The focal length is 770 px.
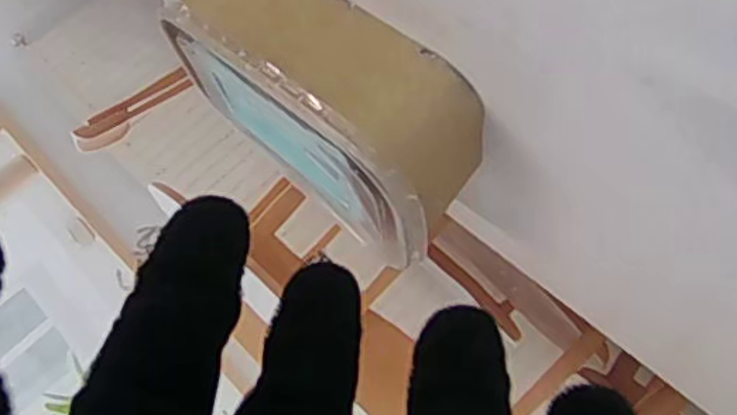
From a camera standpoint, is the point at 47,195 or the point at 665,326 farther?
the point at 47,195

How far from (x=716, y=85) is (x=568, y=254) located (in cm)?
16.3

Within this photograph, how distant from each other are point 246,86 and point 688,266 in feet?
0.63

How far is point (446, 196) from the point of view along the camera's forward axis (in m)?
0.35

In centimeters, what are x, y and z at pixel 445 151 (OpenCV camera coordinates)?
(3.0, -2.3, 33.1)

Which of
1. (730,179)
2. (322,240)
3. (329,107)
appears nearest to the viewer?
(730,179)

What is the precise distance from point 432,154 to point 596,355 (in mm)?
232

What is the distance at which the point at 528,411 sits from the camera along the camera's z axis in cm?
51.8

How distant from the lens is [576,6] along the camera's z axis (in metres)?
0.24

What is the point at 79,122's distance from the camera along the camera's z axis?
24.44 inches

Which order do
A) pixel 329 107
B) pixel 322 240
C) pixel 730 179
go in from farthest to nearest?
pixel 322 240 → pixel 329 107 → pixel 730 179

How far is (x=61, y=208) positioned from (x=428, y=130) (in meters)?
0.38

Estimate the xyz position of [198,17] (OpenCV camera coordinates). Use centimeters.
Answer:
(-7.9, -8.8, 35.0)

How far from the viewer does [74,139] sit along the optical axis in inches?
24.14

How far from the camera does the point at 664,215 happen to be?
11.57 inches

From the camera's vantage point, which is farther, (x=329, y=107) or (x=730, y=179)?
(x=329, y=107)

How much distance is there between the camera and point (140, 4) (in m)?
0.67

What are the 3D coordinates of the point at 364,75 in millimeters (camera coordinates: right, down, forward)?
(-3, -54, 318)

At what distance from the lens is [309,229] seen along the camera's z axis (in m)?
0.57

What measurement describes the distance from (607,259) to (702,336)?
0.158 feet

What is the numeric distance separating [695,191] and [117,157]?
1.501 feet

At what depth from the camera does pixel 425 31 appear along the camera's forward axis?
0.999 feet
